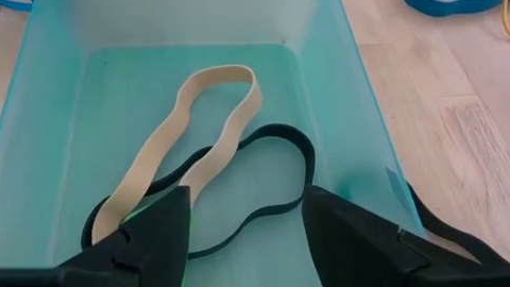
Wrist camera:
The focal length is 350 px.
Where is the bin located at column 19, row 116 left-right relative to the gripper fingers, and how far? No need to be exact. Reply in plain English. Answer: 109 millimeters left, roughly.
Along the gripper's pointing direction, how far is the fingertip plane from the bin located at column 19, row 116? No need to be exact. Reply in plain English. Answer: Estimated 71 millimeters.
